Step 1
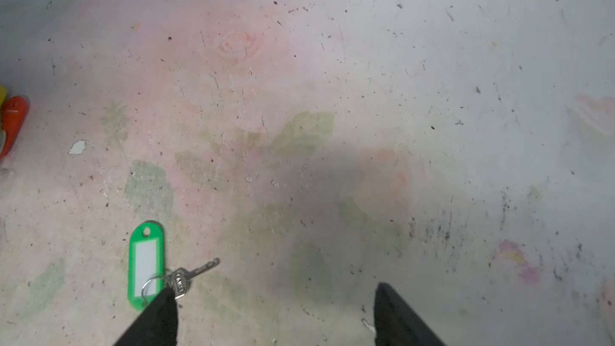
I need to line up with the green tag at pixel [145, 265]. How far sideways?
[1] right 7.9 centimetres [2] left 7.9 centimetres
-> [2] left 7.9 centimetres
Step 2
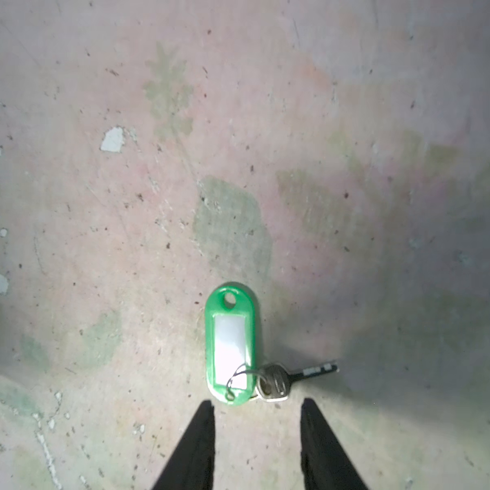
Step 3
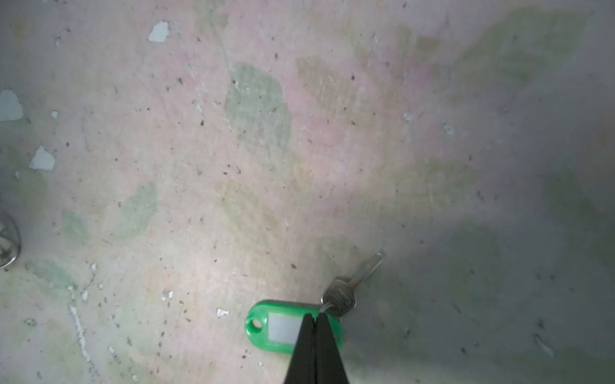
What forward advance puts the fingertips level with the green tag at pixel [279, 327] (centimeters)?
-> 0.8 centimetres.
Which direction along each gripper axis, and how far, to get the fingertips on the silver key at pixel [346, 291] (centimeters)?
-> Right 1.7 centimetres, then up 0.4 centimetres, then forward 1.3 centimetres.
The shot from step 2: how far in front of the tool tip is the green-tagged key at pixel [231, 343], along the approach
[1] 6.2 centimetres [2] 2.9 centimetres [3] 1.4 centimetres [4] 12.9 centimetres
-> [2] 2.9 centimetres
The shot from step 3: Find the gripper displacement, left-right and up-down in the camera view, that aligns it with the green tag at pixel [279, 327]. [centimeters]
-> Left 1.5 centimetres, then down 1.3 centimetres.
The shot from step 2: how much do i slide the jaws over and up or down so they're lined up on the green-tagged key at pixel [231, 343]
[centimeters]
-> Left 0.8 centimetres, then up 0.2 centimetres.
